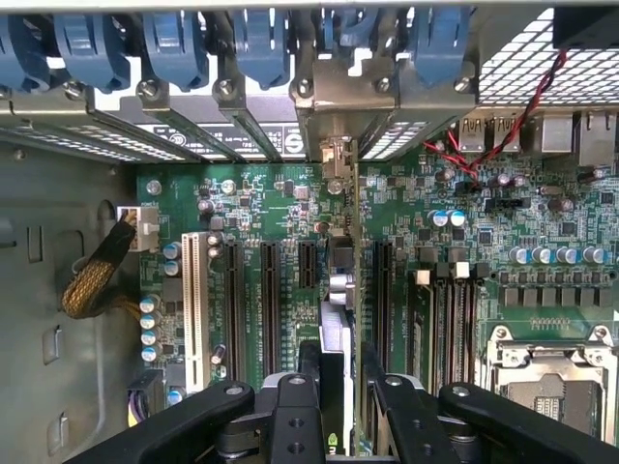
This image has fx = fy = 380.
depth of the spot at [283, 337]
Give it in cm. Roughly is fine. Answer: Roughly 21 cm.
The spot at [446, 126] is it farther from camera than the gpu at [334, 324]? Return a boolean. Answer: False
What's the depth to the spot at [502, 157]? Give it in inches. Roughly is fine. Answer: Its depth is about 8 in.
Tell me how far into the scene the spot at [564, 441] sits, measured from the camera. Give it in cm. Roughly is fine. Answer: It's 8 cm away.
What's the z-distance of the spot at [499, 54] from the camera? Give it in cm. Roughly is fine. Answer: I'd say 11 cm.
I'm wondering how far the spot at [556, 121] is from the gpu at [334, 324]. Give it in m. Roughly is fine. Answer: 0.14 m
